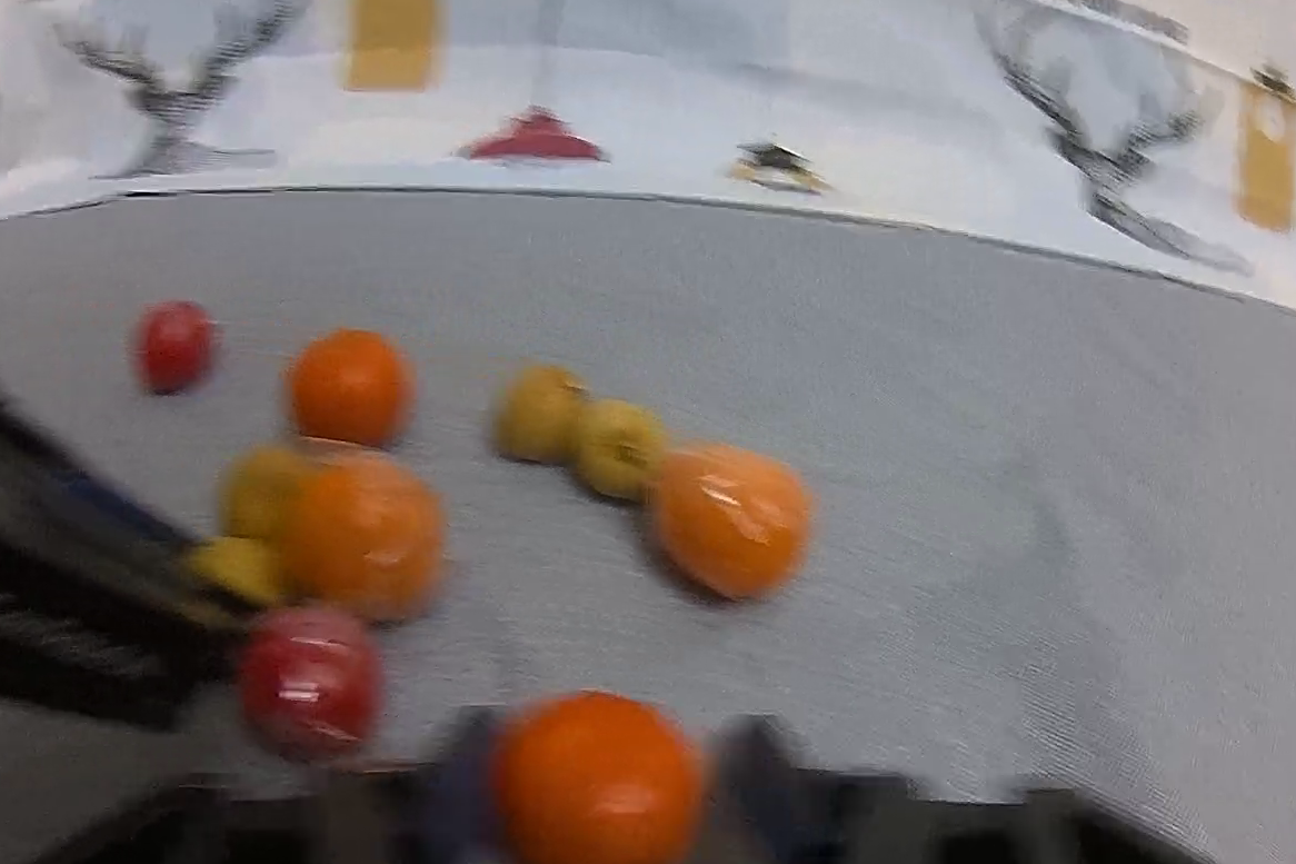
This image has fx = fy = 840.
A rangefinder aimed at the orange at x=596, y=777 accidentally measured the yellow fruit at x=540, y=406 instead. Is the resulting reading for the orange at x=596, y=777 too low or too high? -> Too high
A pointer held at the red fruit at x=311, y=673 should indicate the orange at x=596, y=777. Which way in the image does it aim horizontally, right or left? -> Right
To crop the orange at x=596, y=777 out of the photo while keeping the yellow fruit at x=540, y=406, which edge should you trim from: top or bottom? -> Bottom
Suppose a light puff of air blows the red fruit at x=311, y=673 slightly toward the camera's right. Do the red fruit at x=311, y=673 and the yellow fruit at x=540, y=406 end up closer together or further apart? -> Closer together
Does a band rising from the image's bottom edge touch the red fruit at x=311, y=673 before it touches the yellow fruit at x=540, y=406? -> Yes
